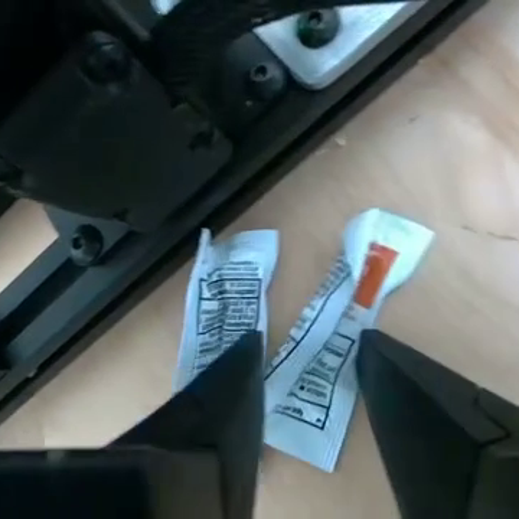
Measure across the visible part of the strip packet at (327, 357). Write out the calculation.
Real span ≈ 6.0 cm
Edges: (286, 453), (390, 213)
Span in the image = sqrt((390 - 286)^2 + (453 - 213)^2) = 262 px
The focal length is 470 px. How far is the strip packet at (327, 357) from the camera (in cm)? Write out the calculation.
Depth = focal length * real span / span in the image = 470 * 6.0 / 262 = 10.8 cm
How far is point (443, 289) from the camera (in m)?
0.104
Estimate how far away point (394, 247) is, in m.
0.105
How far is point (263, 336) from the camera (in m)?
0.104
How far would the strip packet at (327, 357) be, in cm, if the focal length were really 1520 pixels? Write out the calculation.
Depth = focal length * real span / span in the image = 1520 * 6.0 / 262 = 34.8 cm
